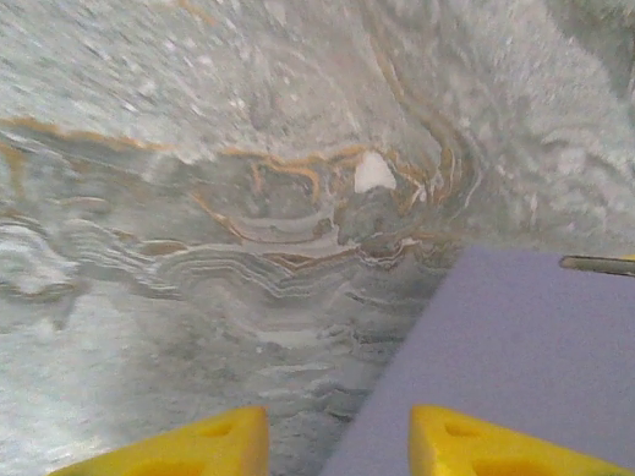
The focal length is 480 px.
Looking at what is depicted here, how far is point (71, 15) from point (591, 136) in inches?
10.44

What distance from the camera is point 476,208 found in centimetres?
24.1

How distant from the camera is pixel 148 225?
173 millimetres

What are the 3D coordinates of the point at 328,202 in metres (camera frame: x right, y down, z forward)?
(0.005, -0.015, 0.203)

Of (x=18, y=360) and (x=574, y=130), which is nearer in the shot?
(x=18, y=360)

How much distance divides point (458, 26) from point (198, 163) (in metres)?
0.14

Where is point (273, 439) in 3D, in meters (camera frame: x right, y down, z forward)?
(-0.019, 0.087, 0.204)

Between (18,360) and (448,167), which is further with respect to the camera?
(448,167)

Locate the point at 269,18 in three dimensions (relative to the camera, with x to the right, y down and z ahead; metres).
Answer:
(-0.018, -0.083, 0.184)

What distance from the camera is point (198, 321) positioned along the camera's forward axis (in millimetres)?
184

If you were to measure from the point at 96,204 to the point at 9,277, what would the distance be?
35 millimetres

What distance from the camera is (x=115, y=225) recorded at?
168 millimetres

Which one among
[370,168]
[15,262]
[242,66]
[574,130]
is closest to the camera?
[15,262]

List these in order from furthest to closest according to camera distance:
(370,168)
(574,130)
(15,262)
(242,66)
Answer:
(574,130) > (370,168) > (242,66) > (15,262)

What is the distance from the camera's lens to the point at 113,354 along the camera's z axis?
172 mm

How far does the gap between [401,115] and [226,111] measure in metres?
0.08

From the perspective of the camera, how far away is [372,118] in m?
0.21

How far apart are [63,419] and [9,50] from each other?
12.2cm

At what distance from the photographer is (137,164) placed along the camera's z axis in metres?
0.17

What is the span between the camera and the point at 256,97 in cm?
18.5

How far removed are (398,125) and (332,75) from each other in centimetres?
3.8

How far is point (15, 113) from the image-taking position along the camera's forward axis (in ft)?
0.50

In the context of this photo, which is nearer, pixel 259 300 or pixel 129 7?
pixel 129 7
